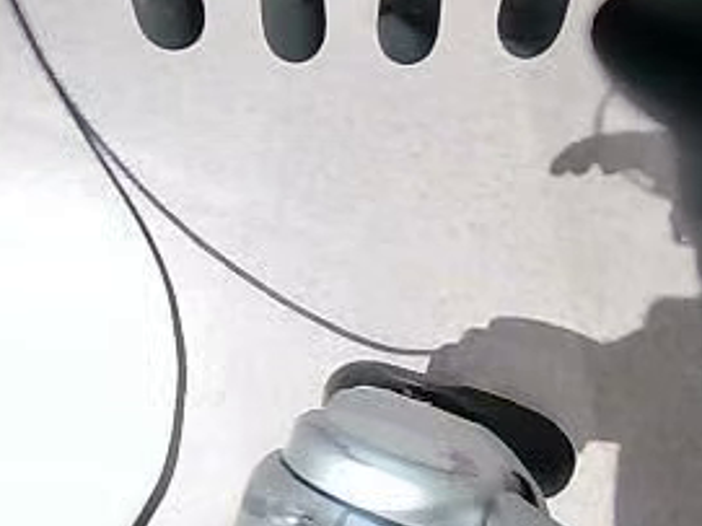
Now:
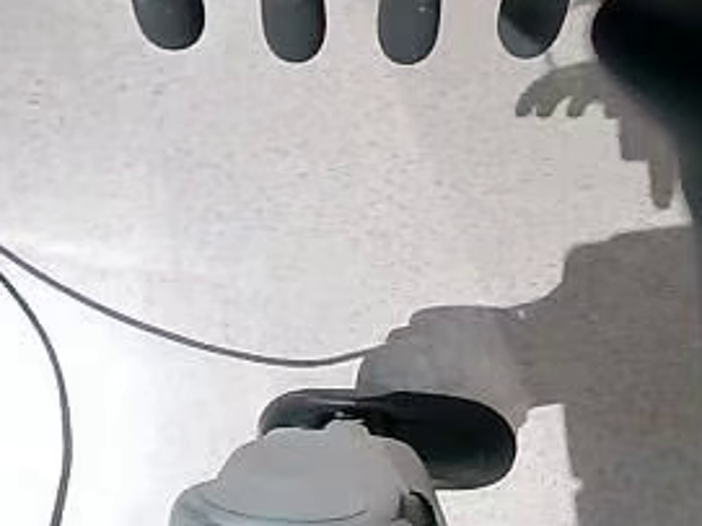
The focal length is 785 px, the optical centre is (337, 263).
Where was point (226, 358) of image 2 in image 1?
[311, 323]
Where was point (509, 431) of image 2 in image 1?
[570, 451]
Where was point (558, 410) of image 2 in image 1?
[615, 449]
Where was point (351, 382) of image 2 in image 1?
[421, 367]
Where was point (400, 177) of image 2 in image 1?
[512, 177]
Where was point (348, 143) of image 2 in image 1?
[468, 133]
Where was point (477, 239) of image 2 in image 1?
[576, 255]
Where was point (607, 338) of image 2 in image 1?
[686, 381]
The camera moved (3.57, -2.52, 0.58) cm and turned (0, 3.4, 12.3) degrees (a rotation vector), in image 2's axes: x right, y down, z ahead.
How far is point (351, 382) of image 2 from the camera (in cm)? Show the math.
Match in image 1: (421, 367)
Lens distortion: small
Corrected for the turn = (421, 367) rotated by (0, -3.4, -12.3) degrees = (395, 351)
Parallax in x = 395 - 351 = 44 px
Pixels from centre = 395 - 337 = 58 px
Depth = (focal length * move right - pixels from centre * move ahead) / parallax = (785 * 3.57 - 58 * 0.58) / 44 = (2802.45 - 33.64) / 44 = 2768.81 / 44 = 62.9 cm
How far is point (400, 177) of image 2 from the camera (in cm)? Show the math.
Match in image 1: (512, 177)
Lens distortion: small
Corrected for the turn = (512, 177) rotated by (0, -3.4, -12.3) degrees = (442, 148)
Parallax in x = 442 - 400 = 42 px
Pixels from centre = 442 - 337 = 105 px
Depth = (focal length * move right - pixels from centre * move ahead) / parallax = (785 * 3.57 - 105 * 0.58) / 42 = (2802.45 - 60.9) / 42 = 2741.55 / 42 = 65.3 cm
